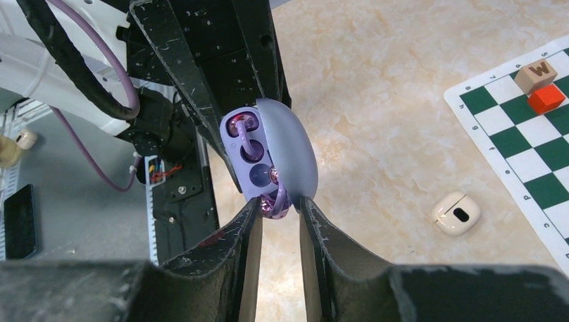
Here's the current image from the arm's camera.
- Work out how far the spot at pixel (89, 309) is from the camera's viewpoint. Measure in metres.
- Estimated at 0.030 m.
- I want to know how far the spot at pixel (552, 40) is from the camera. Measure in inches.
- 17.0 in or so.
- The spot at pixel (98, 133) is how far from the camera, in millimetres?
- I'd say 666 mm.
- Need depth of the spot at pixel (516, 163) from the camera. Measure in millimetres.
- Roughly 391 mm.
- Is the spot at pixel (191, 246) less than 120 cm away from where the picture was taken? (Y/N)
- Y
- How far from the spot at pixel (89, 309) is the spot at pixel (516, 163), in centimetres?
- About 48.5 cm, straight-line.
